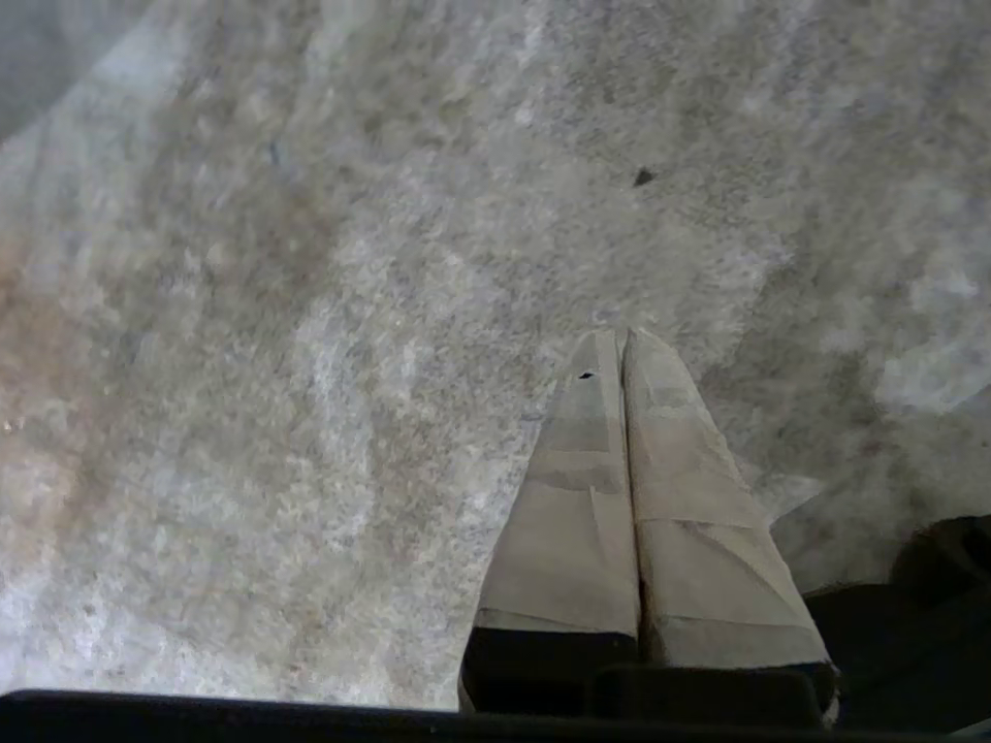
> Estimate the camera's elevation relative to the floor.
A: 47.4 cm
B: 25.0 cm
A: 47.4 cm
